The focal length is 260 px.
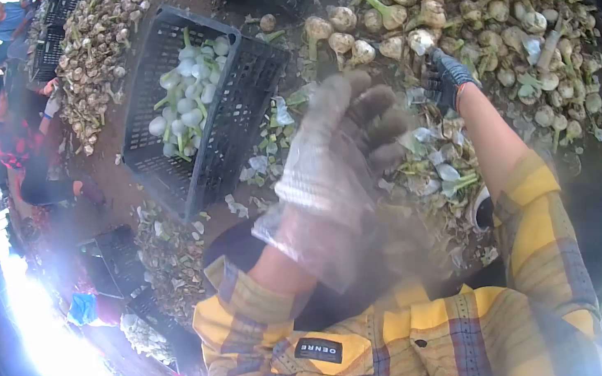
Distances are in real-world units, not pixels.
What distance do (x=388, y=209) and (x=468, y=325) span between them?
385 mm

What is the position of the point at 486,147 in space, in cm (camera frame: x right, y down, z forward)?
(23.7, -4.8, 26.1)

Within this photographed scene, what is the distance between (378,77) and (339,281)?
0.488 meters

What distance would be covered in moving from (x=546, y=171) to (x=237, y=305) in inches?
14.44

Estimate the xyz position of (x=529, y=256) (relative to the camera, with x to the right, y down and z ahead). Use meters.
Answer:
(0.215, 0.074, 0.165)

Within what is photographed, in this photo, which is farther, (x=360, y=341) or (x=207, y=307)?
(x=207, y=307)

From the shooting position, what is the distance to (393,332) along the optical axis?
0.231 meters

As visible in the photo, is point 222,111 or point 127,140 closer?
point 222,111

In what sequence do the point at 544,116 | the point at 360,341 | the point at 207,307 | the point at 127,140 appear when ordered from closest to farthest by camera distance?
1. the point at 360,341
2. the point at 207,307
3. the point at 544,116
4. the point at 127,140

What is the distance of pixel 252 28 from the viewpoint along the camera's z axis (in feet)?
1.883

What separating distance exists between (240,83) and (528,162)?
1.660 feet

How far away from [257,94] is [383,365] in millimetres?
581

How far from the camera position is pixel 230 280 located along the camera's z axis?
0.836ft

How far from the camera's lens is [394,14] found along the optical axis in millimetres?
400

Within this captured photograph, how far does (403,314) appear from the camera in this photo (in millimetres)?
262

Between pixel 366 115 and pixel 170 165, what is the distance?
652mm

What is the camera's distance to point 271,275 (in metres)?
0.216

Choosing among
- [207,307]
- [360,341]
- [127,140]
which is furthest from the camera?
[127,140]

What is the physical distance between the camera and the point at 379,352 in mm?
221

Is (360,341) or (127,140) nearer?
(360,341)

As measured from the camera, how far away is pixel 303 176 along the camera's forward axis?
0.575 ft

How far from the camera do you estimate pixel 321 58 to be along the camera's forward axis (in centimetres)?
55.2

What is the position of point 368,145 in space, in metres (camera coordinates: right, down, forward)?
(0.061, -0.038, 0.221)
